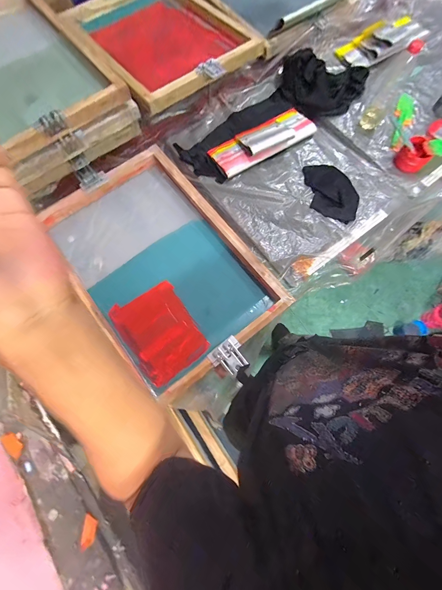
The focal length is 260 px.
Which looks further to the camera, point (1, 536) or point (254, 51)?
point (254, 51)

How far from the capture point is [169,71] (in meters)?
1.011

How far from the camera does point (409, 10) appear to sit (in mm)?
1102

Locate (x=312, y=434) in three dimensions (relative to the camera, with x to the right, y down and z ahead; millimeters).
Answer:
(84, 129, 238)

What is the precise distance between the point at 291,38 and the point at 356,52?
260 mm

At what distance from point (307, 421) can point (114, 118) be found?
944 millimetres

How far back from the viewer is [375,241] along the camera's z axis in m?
0.818

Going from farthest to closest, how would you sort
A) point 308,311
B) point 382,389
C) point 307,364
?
point 308,311 > point 307,364 > point 382,389

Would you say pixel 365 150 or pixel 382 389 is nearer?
pixel 382 389

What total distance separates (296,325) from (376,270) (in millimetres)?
644

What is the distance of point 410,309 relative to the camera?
1.606 m

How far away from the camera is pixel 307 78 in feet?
2.972

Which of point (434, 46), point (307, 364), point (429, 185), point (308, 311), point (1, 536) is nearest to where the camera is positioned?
point (307, 364)

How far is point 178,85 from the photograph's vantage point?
0.853 m

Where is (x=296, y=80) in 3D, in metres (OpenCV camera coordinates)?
(0.266, -0.758, 0.907)

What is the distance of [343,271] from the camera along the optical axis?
77.4 centimetres

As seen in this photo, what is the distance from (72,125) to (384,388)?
100.4 centimetres

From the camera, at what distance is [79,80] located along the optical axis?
806 mm

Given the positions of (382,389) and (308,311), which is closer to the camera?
(382,389)

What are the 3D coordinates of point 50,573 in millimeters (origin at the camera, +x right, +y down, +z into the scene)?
(-427, 694, 641)

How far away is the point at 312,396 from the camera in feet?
0.960

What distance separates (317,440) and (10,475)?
2.860 feet

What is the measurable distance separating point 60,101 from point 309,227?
2.847ft
